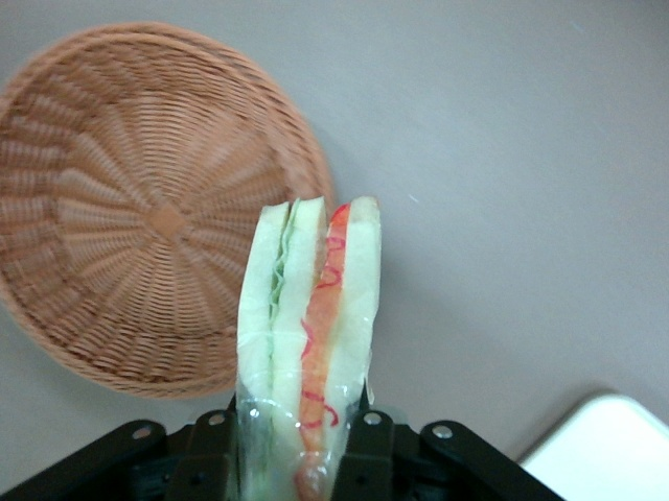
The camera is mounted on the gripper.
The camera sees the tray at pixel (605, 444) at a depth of 377 millimetres.
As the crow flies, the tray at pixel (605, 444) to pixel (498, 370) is 124 millimetres.
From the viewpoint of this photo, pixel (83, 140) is 346 millimetres away.
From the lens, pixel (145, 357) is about 361 millimetres away.
